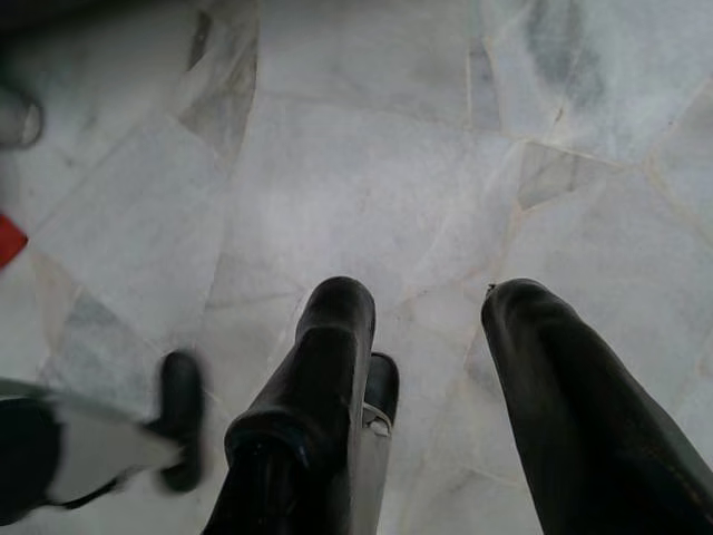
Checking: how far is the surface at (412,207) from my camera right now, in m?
0.629 meters
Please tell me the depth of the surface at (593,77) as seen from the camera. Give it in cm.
61.3 centimeters
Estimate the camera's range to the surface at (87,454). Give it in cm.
37.9 centimeters
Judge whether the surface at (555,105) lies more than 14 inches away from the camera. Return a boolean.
true
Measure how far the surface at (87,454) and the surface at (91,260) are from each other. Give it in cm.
38.9 centimeters
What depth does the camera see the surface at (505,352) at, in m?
0.087 meters
